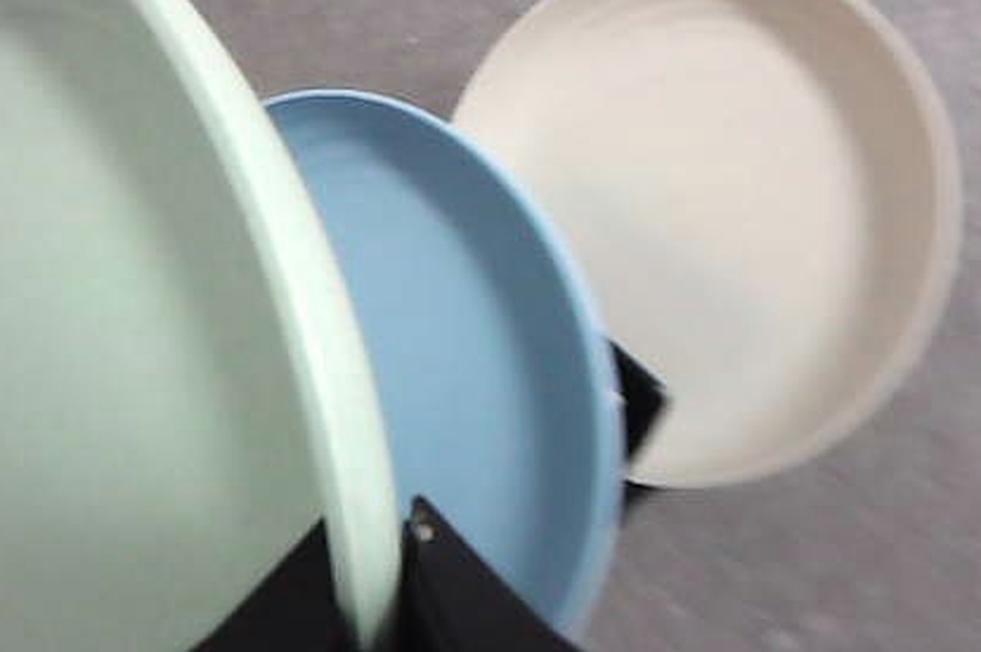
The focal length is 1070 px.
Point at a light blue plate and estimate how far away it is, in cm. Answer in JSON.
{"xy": [471, 303], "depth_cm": 30.2}
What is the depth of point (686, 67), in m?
0.41
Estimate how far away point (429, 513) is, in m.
0.12
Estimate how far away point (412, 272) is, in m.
0.32
